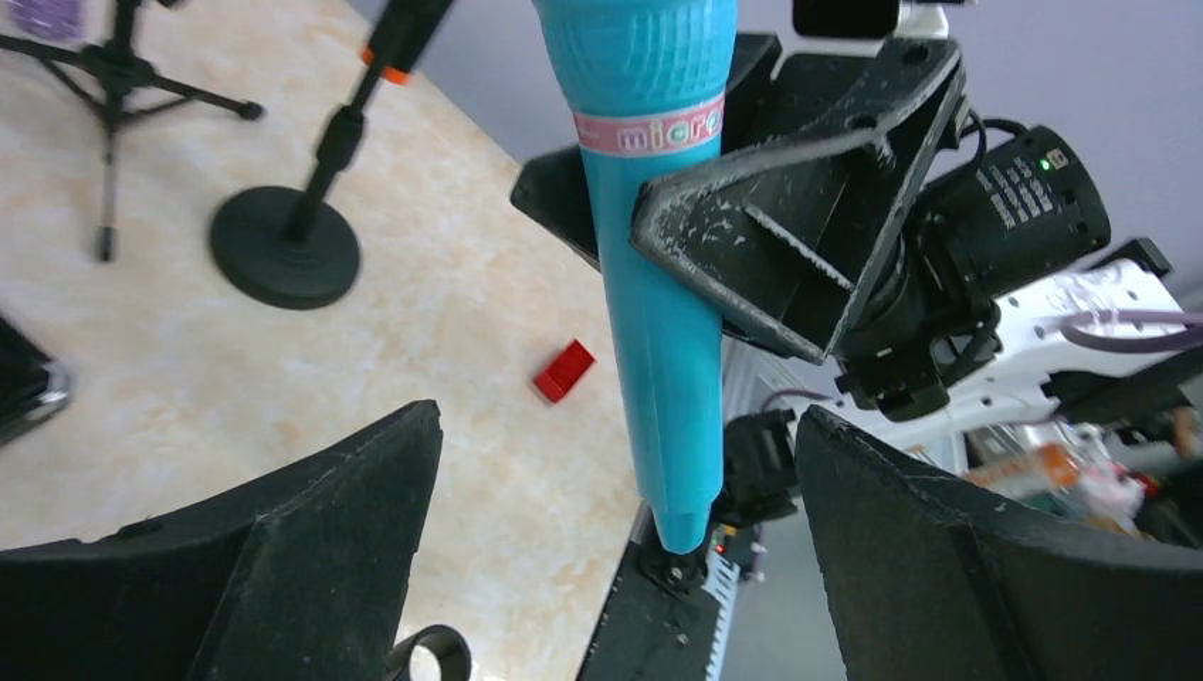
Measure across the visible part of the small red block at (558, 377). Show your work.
True size ~ 6.5 cm
Endpoints: (541, 395), (586, 349)
Size in pixels = sqrt((586 - 541)**2 + (395 - 349)**2) = 64 px
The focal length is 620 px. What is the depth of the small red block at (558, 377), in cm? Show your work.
Depth = focal length * true size / size in pixels = 620 * 6.5 / 64 = 63.0 cm
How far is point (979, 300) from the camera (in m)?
0.250
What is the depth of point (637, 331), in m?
0.162
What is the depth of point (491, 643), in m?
0.436
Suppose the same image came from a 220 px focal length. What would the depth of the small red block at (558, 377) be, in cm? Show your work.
Depth = focal length * true size / size in pixels = 220 * 6.5 / 64 = 22.3 cm
